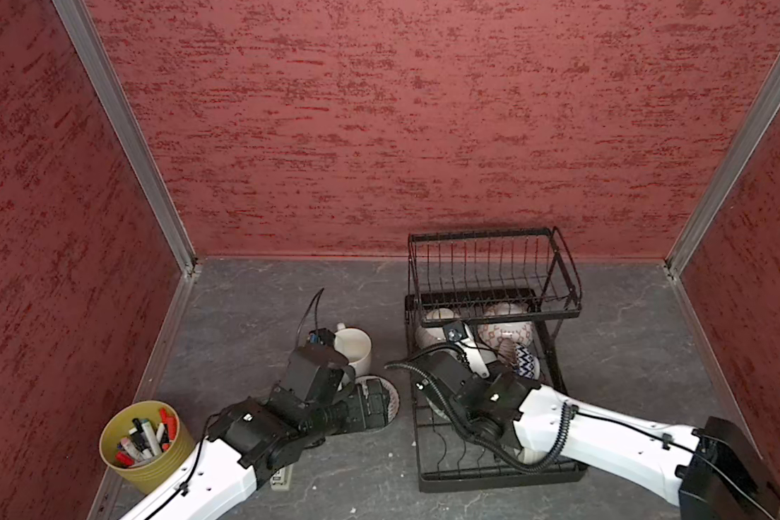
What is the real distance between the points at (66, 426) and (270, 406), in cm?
48.0
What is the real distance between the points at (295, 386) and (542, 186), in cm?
75.8
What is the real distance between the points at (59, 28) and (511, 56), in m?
0.747
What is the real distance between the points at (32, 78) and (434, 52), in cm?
62.9
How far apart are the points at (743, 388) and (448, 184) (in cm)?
73.4
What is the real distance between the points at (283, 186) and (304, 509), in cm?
65.9
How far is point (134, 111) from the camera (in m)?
0.979
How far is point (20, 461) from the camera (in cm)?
74.0
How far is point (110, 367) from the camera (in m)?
0.956
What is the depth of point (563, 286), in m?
0.892
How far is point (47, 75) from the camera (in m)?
0.796
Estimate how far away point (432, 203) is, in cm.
113.9
